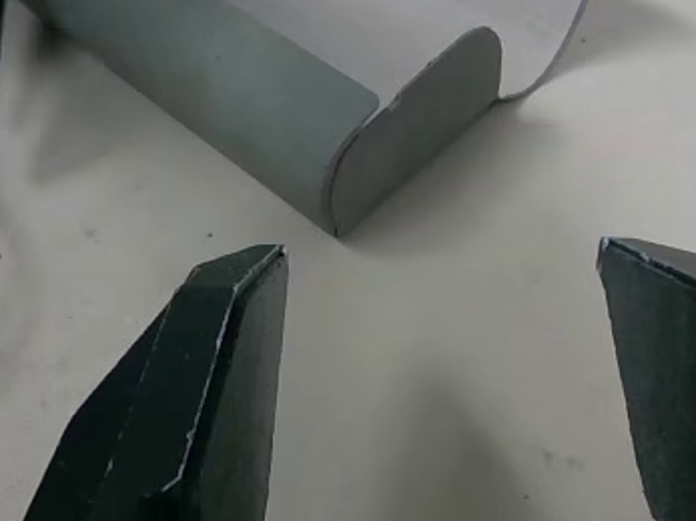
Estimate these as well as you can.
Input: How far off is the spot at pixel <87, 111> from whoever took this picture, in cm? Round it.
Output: Approx. 19 centimetres
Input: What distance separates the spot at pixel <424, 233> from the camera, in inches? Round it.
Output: Approx. 7 inches
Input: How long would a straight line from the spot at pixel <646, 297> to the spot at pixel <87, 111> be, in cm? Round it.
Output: Approx. 14 centimetres
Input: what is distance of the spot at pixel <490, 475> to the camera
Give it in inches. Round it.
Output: Approx. 5 inches
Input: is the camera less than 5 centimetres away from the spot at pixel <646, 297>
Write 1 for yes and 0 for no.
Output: 0
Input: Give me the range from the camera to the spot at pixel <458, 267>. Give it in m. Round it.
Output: Approx. 0.16 metres
